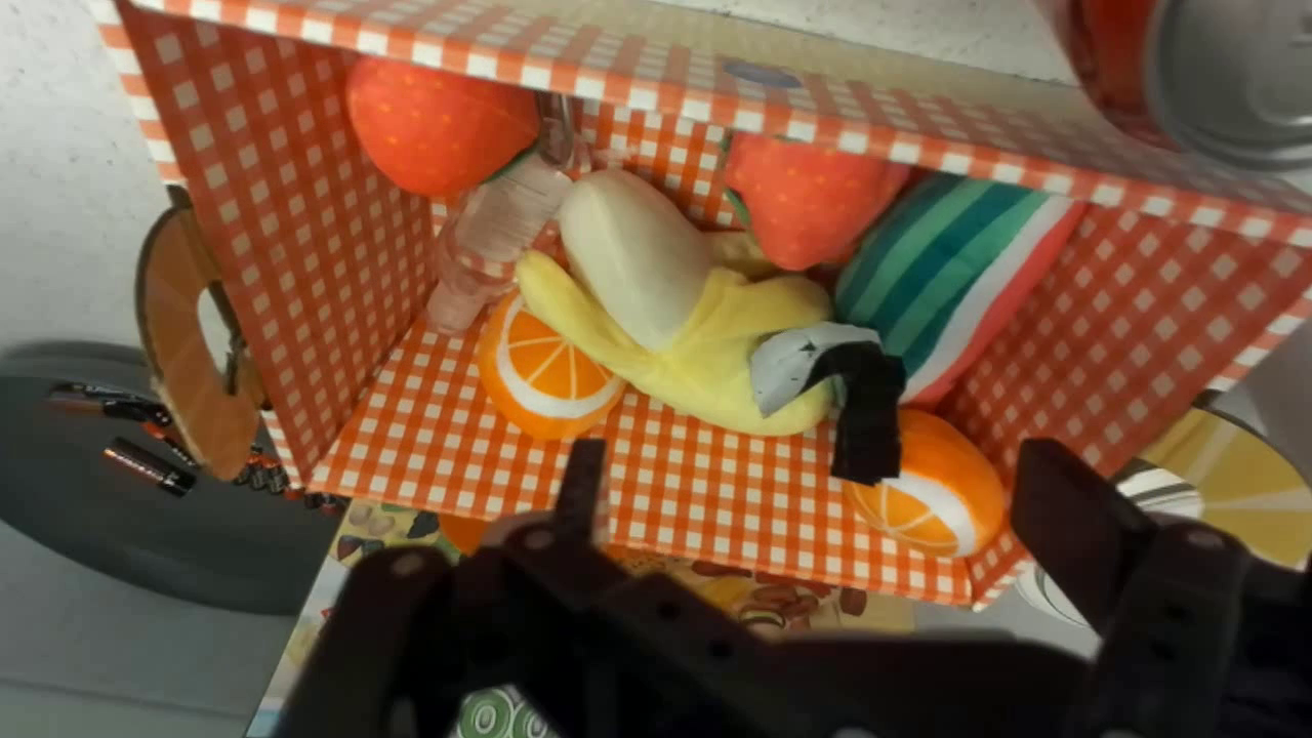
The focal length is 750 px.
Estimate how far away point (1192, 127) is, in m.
0.12
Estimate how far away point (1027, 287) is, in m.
0.22
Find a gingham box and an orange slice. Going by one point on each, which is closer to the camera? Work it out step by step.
Gingham box: at (257, 185), depth ~ 19.7 cm
Orange slice: at (548, 363), depth ~ 26.4 cm
Comparison: 19.7 < 26.4
Closer to the camera: gingham box
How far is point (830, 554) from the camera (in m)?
0.28
